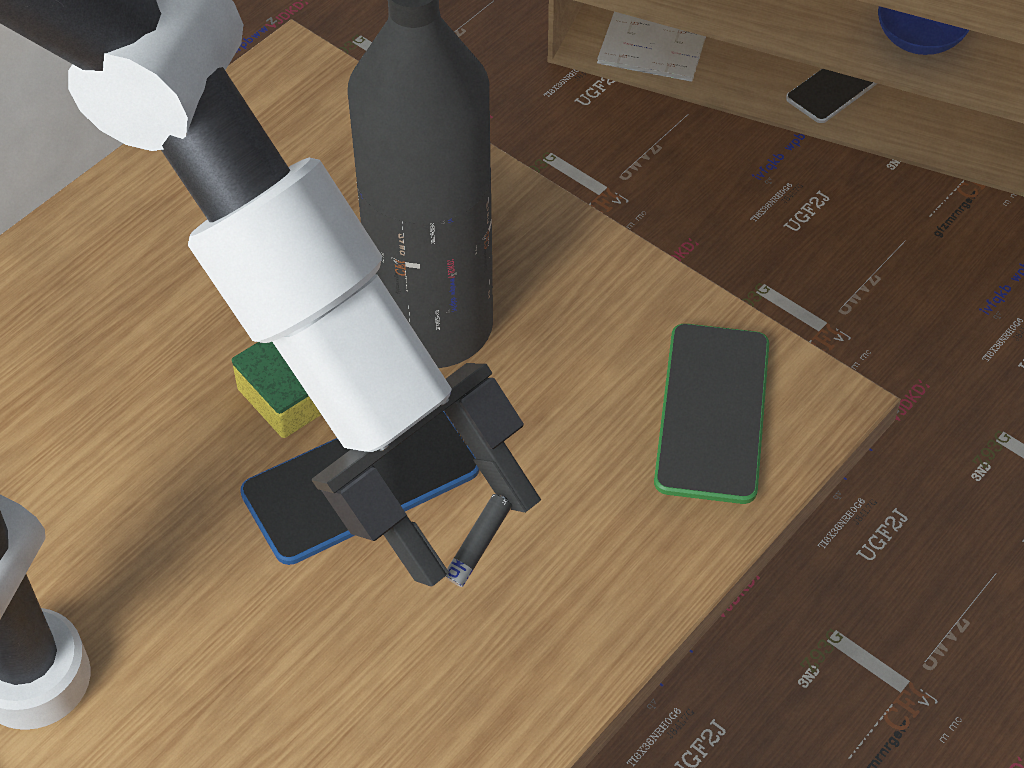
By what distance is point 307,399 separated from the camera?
1.234 m

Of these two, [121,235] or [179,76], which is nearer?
[179,76]

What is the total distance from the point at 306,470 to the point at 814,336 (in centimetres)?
127.6

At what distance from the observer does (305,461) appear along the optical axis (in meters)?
1.227

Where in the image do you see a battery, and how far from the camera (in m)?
[478,539], 0.819 m

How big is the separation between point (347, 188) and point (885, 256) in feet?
4.077

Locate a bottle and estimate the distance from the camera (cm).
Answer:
(427,176), 112.4 cm

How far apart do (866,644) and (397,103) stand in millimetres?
1221

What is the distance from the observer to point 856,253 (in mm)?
2459

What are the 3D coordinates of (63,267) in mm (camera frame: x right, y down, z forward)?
(-332, -86, 1339)

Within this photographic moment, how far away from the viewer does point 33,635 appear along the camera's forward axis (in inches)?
42.11

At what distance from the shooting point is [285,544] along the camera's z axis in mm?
1188

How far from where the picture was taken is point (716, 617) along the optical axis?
46.88 inches

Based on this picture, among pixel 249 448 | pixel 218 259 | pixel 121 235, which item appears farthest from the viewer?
pixel 121 235

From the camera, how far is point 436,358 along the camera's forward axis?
127.4 cm

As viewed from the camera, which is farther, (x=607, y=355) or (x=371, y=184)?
(x=607, y=355)

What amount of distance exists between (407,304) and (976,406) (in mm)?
1269

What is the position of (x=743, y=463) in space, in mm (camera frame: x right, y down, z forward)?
(157, 54, 1225)

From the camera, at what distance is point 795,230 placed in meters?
2.483
